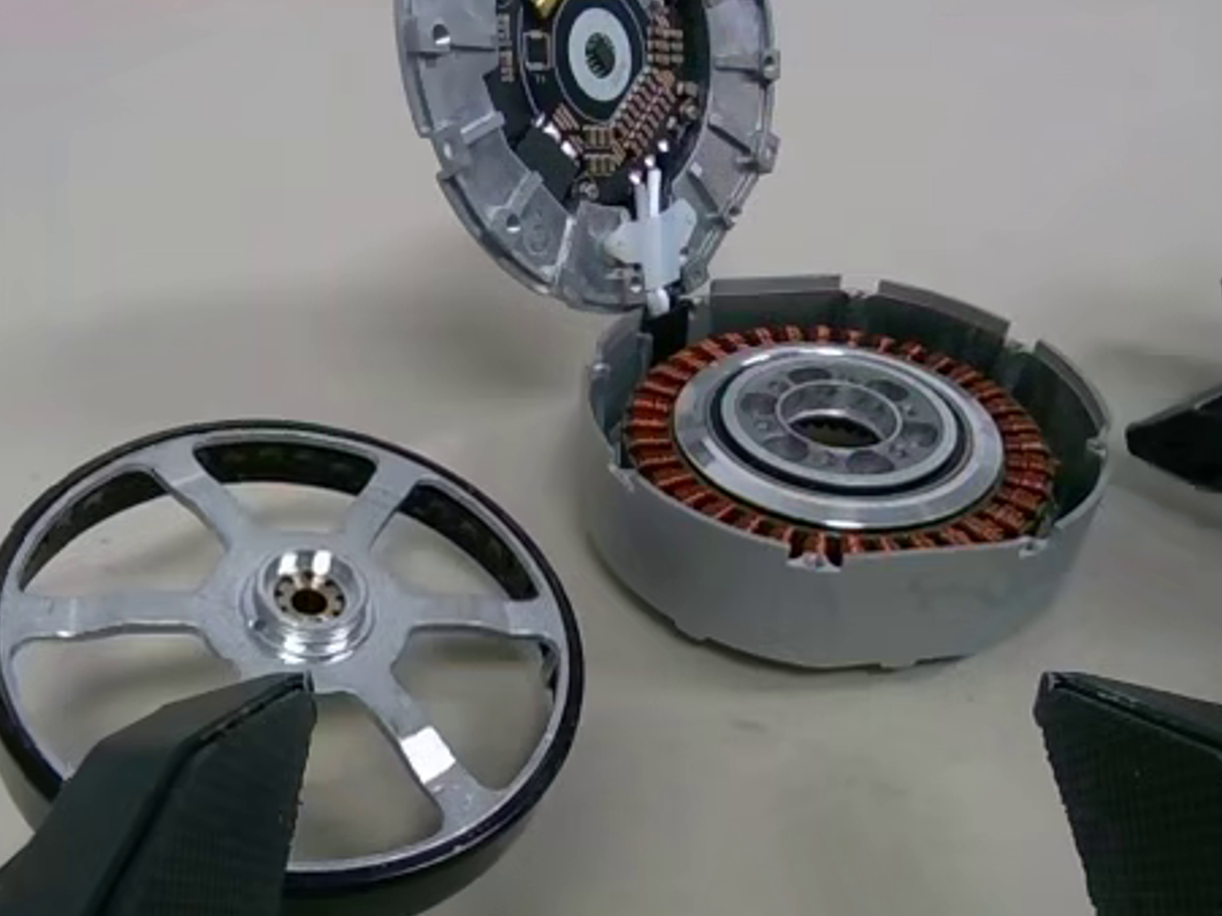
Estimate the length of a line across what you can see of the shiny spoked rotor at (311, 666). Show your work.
True size ≈ 8.3 cm
Edge pixels: (14, 530), (554, 777)
Size in pixels = √((554 - 14)² + (777 - 530)²) = 594 px
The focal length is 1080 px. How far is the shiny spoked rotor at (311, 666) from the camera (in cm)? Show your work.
Depth = focal length · true size / size in pixels = 1080 · 8.3 / 594 = 15.1 cm
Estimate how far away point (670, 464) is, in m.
0.190
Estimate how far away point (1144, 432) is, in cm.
21.5
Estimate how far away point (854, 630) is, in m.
0.171
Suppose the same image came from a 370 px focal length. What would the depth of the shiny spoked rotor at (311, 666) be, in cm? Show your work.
Depth = focal length · true size / size in pixels = 370 · 8.3 / 594 = 5.2 cm
